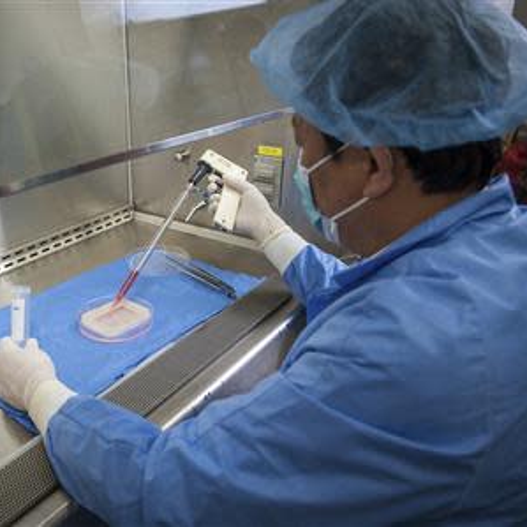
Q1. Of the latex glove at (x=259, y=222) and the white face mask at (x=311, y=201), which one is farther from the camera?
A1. the latex glove

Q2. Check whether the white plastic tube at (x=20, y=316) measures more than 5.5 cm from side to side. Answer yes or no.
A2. no

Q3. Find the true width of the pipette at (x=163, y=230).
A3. about 1.1 cm

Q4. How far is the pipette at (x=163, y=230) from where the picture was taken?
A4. about 131.4 cm

